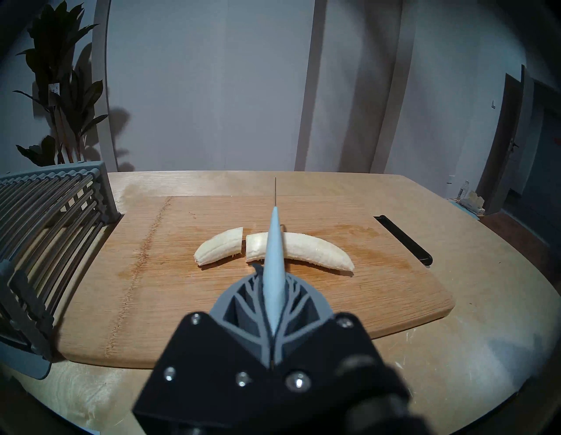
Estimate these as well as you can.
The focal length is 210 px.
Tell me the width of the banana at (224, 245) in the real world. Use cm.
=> I'd say 2.4 cm.
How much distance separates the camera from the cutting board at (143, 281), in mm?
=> Estimated at 187 mm.
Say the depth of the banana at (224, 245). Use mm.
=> About 215 mm from the camera.
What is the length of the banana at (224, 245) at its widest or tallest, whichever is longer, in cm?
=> 5.0 cm.
